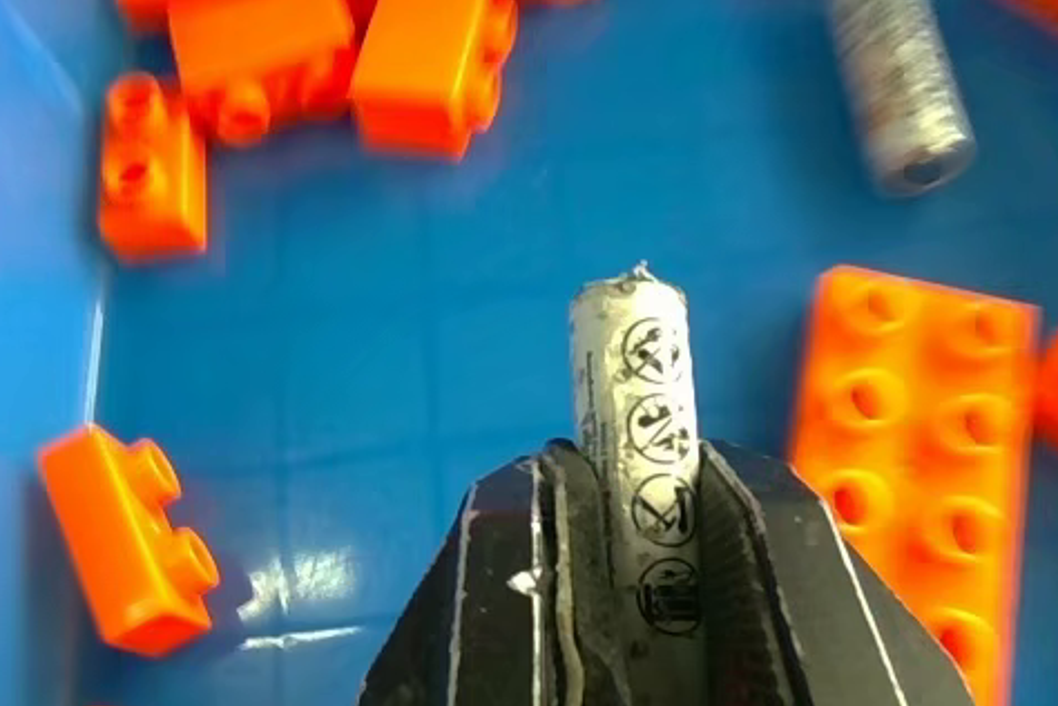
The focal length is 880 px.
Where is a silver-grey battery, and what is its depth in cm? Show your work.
Pixel: (907, 103)
Edge pixels: (847, 82), (945, 51)
Apparent size = sqrt((945 - 847)^2 + (82 - 51)^2) = 103 px
Actual size ≈ 1.7 cm
Distance = focal length * actual size / apparent size = 880 * 1.7 / 103 = 14.5 cm
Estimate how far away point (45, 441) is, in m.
0.131
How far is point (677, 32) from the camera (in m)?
0.171
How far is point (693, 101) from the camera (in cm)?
16.4
